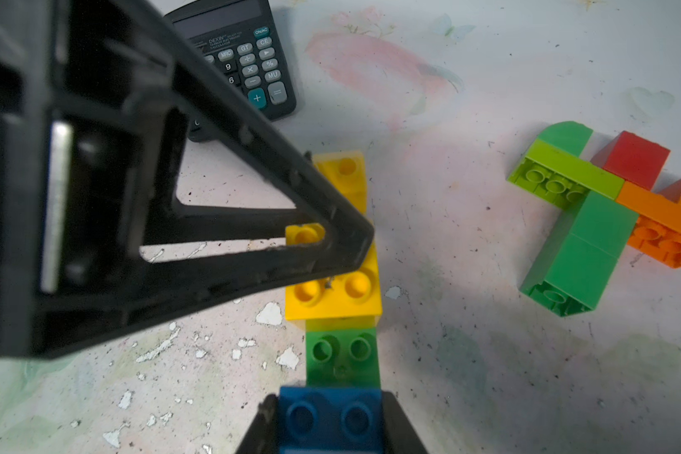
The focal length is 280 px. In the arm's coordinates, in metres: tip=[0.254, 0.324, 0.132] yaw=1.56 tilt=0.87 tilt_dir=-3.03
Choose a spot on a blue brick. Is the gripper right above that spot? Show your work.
Blue brick: pixel (325, 418)
Going straight down, the gripper lands at: (324, 405)
Error right in the picture ≈ 0.002 m
Error up in the picture ≈ -0.002 m
Picture right, in the arm's axes = (cos(yaw), sin(yaw)) = (cos(1.56), sin(1.56)) = (0.011, 1.000)
Picture up, in the arm's axes = (-sin(yaw), cos(yaw)) = (-1.000, 0.011)
Move = error right · picture right + error up · picture up = 0.002 · (0.011, 1.000) + (-0.002) · (-1.000, 0.011) = (0.002, 0.002) m
Target = tip + move = (0.254, 0.324) + (0.002, 0.002) = (0.256, 0.326) m
Length of the move = √(0.002² + 0.002²) = 0.003 m
Lined up (within 0.02 m)? 0.003 < 0.02, so yes
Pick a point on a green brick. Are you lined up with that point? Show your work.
Green brick: pixel (342, 352)
Going straight down, the gripper lands at: (324, 405)
Error right in the picture ≈ 0.006 m
Error up in the picture ≈ 0.016 m
Picture right, in the arm's axes = (cos(yaw), sin(yaw)) = (cos(1.56), sin(1.56)) = (0.011, 1.000)
Picture up, in the arm's axes = (-sin(yaw), cos(yaw)) = (-1.000, 0.011)
Move = error right · picture right + error up · picture up = 0.006 · (0.011, 1.000) + 0.016 · (-1.000, 0.011) = (-0.016, 0.006) m
Target = tip + move = (0.254, 0.324) + (-0.016, 0.006) = (0.238, 0.330) m
Length of the move = √((-0.016)² + 0.006²) = 0.017 m
Lined up (within 0.02 m)? 0.017 < 0.02, so yes
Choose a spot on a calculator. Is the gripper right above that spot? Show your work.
Calculator: pixel (225, 23)
Going straight down, the gripper lands at: (324, 405)
Error right in the picture ≈ -0.126 m
Error up in the picture ≈ 0.348 m
Picture right, in the arm's axes = (cos(yaw), sin(yaw)) = (cos(1.56), sin(1.56)) = (0.011, 1.000)
Picture up, in the arm's axes = (-sin(yaw), cos(yaw)) = (-1.000, 0.011)
Move = error right · picture right + error up · picture up = -0.126 · (0.011, 1.000) + 0.348 · (-1.000, 0.011) = (-0.349, -0.122) m
Target = tip + move = (0.254, 0.324) + (-0.349, -0.122) = (-0.095, 0.202) m
Length of the move = √((-0.349)² + (-0.122)²) = 0.370 m
Lined up (within 0.02 m)? 0.370 ≥ 0.02, so no
